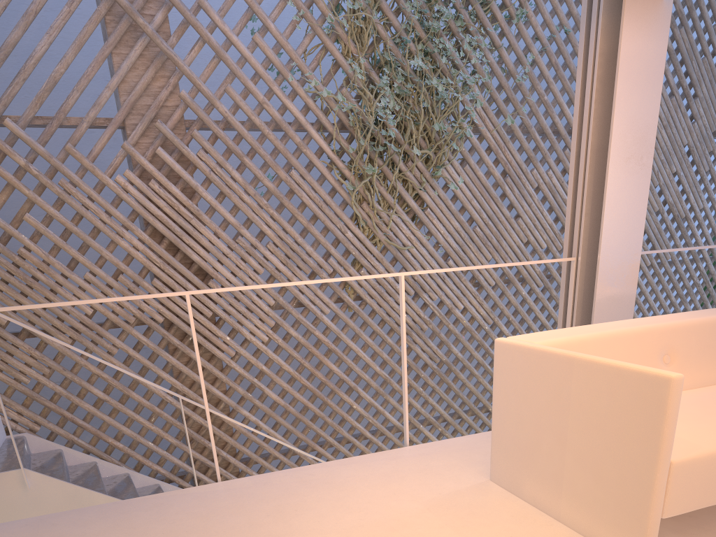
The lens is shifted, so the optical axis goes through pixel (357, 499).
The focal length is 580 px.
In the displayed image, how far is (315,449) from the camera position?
319cm

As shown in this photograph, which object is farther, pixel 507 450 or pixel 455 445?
pixel 455 445

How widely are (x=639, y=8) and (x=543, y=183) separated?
1996 millimetres

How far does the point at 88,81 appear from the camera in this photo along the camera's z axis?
2.25 m

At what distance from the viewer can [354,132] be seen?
2.71 m

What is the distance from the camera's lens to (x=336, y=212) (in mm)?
2803

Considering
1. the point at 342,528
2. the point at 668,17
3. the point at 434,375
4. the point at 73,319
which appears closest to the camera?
the point at 342,528

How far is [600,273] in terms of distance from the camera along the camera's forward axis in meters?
1.64

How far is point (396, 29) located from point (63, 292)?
76.2 inches

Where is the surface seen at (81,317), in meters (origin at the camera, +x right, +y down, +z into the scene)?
(-1.18, -0.78, 2.45)

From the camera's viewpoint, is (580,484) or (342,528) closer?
(580,484)

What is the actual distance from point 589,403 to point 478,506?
0.35 metres

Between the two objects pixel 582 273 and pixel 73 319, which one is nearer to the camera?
pixel 582 273

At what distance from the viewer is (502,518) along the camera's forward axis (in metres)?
1.25

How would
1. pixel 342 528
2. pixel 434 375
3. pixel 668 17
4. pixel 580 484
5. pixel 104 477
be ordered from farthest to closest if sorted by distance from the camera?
pixel 434 375 > pixel 104 477 > pixel 668 17 > pixel 342 528 > pixel 580 484

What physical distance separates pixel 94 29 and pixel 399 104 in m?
1.34

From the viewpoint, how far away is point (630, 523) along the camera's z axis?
1.03m

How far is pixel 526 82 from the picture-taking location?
432 centimetres

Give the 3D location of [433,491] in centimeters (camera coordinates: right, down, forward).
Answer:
(18, -2, 141)

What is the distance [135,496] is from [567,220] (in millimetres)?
1922

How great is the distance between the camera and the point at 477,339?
11.3ft

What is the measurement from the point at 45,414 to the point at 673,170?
400 centimetres

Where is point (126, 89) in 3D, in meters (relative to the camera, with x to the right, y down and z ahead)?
(-0.94, -1.67, 2.34)
